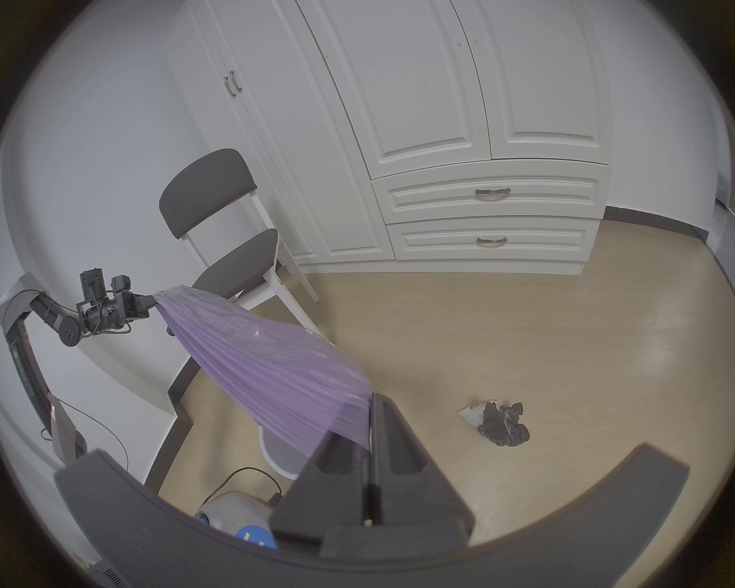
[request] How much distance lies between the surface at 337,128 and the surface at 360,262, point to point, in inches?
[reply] Around 23.8 in.
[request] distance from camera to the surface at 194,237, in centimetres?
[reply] It's about 90.5 cm away.
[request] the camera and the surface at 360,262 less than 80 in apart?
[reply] yes
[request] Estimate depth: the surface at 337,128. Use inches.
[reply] The surface at 337,128 sits about 21.1 in away.
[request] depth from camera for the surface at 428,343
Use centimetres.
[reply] 63.1 cm, roughly.
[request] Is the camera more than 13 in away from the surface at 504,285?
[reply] yes
